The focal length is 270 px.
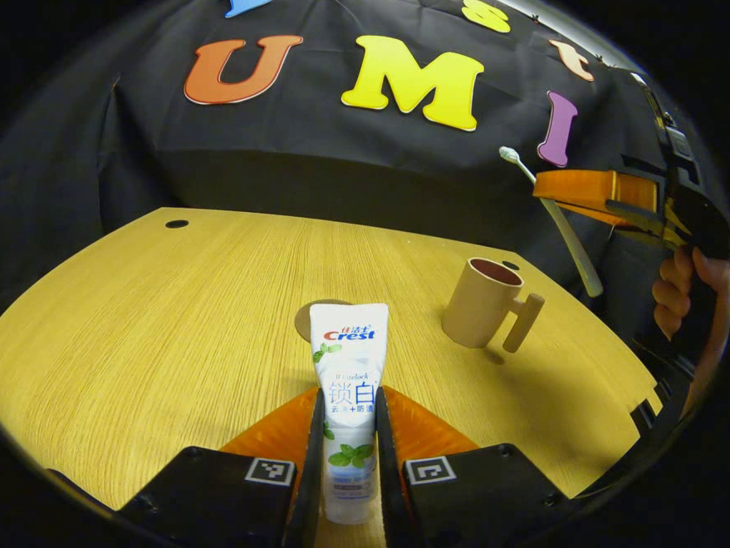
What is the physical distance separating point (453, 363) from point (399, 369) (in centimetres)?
6.4

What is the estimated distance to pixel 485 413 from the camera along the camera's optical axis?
0.646 feet

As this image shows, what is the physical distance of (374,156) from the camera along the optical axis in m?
0.554

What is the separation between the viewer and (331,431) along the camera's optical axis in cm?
11.5

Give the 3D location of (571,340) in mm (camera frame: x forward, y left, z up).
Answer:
(328, -345, -118)

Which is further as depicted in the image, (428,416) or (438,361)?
(438,361)

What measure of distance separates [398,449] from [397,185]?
0.607m

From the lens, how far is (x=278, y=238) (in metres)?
0.465

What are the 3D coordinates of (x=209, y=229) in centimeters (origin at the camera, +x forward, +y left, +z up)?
(44.6, 29.9, 10.2)

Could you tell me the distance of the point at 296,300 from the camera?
30.5 centimetres

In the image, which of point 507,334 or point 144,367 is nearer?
point 144,367

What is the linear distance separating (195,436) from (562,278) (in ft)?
3.372

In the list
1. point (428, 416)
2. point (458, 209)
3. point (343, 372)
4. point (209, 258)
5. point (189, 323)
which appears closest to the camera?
point (428, 416)

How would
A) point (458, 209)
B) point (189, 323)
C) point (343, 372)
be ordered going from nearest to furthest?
point (343, 372)
point (189, 323)
point (458, 209)

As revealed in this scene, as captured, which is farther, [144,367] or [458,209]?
[458,209]

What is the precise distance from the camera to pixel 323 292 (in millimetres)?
333

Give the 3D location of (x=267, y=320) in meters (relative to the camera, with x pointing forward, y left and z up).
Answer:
(0.261, 0.101, -0.055)

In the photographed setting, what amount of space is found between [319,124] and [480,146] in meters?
0.400

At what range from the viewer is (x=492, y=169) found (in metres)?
0.596

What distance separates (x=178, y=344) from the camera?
0.637 ft

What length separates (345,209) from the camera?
0.610m

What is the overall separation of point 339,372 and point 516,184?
746 mm

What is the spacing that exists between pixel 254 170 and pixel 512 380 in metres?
0.637
